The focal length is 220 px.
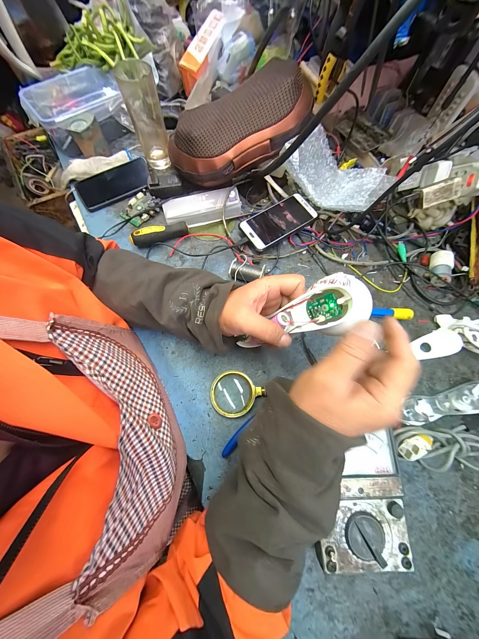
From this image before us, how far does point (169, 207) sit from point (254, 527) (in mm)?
501

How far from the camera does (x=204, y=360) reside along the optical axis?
14.24 inches

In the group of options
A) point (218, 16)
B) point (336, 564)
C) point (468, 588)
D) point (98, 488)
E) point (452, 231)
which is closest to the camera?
point (98, 488)

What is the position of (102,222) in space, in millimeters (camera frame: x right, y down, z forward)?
(-291, -207, 458)

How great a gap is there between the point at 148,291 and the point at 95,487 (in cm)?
20.2

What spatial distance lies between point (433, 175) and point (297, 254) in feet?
0.902

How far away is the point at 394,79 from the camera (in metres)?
0.458

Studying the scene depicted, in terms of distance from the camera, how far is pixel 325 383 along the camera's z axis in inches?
7.04

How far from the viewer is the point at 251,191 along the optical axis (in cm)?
46.9

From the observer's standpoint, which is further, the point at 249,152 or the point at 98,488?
the point at 249,152

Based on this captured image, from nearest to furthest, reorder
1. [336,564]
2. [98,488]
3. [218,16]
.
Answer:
[98,488]
[336,564]
[218,16]

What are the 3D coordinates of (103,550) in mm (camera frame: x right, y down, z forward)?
(-103, 175, 163)

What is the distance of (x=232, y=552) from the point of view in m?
0.196

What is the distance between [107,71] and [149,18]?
135mm

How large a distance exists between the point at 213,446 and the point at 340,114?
2.472 ft

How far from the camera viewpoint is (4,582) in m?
0.119

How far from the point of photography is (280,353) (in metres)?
0.366

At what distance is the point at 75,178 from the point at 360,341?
0.631 meters

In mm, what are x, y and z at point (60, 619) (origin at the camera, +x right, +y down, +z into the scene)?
(-107, 180, 129)

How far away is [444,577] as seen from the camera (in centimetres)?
28.1

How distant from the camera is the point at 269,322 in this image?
24.5 cm

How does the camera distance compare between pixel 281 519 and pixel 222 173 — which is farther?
pixel 222 173

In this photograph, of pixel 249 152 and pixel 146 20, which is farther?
pixel 146 20
